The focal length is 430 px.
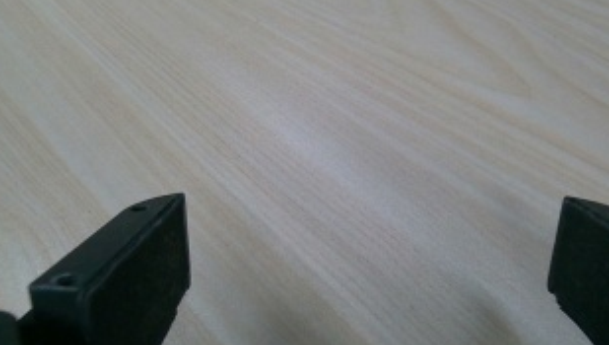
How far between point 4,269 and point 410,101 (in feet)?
0.468

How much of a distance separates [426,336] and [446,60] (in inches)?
4.05

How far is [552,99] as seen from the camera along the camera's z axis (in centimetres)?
14.8

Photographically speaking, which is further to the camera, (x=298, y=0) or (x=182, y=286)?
(x=298, y=0)

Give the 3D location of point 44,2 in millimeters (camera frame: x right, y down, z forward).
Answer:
(-119, -78, 204)

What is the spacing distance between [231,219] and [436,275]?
64mm

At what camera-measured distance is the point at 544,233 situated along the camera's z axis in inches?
4.84

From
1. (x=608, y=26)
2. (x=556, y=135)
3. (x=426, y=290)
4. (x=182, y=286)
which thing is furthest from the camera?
(x=608, y=26)

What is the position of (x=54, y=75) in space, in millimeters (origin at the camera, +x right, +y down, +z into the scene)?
(-100, -39, 177)

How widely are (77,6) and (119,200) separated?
4.31 inches

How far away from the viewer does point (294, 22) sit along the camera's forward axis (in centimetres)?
18.1

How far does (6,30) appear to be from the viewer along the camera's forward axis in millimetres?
196

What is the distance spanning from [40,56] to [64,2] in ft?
0.112

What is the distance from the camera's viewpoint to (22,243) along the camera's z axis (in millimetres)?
139

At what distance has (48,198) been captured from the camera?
14.7 cm

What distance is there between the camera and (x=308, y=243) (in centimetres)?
12.9

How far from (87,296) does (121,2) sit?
6.91 inches

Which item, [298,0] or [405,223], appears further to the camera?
[298,0]

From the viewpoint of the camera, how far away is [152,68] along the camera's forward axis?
175mm

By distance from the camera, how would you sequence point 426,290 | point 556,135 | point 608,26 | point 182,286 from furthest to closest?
point 608,26 > point 556,135 > point 426,290 > point 182,286

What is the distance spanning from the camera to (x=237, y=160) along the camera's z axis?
5.81 inches

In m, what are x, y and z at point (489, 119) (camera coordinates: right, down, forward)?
(0.065, -0.019, 0.146)

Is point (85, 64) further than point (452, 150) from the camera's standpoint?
Yes
